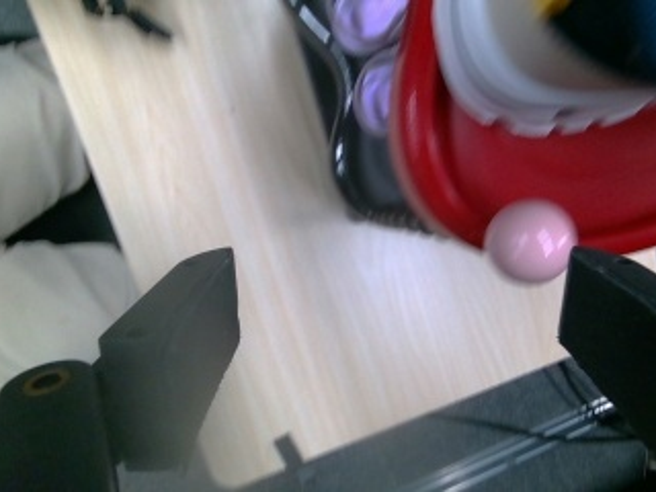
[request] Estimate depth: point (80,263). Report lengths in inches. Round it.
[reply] 22 inches
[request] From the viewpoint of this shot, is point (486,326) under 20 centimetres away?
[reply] No
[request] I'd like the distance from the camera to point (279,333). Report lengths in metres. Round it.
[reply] 0.50 metres
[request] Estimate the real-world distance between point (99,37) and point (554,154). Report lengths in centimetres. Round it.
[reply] 45 centimetres
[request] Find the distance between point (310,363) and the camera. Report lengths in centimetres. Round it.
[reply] 50 centimetres
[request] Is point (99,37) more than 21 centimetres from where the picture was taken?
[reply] Yes
